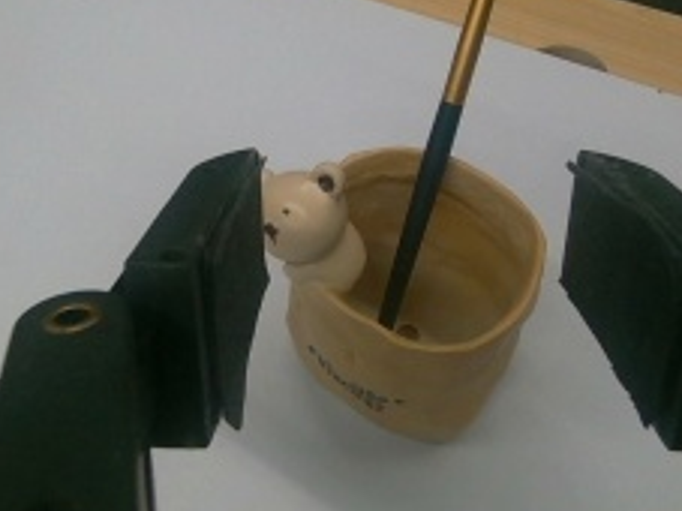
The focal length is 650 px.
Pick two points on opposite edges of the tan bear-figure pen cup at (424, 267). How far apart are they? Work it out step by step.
Actual size: about 9.0 cm
Opposite edges: (363, 415), (467, 165)
Apparent size = sqrt((467 - 363)^2 + (415 - 165)^2) = 271 px
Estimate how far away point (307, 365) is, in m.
0.235
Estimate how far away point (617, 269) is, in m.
0.090
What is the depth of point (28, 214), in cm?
30.2
